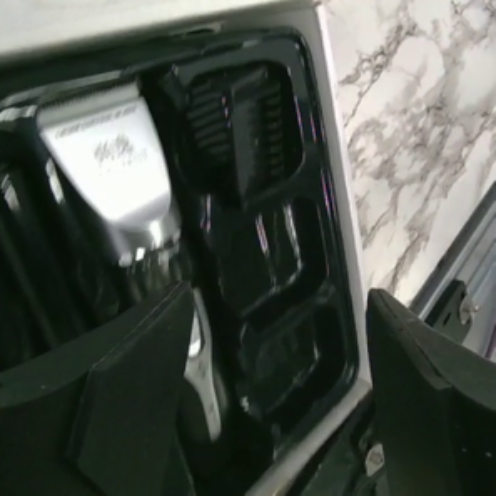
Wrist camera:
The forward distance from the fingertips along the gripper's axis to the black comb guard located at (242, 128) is 8.1 centimeters.
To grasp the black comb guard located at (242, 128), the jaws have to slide left.
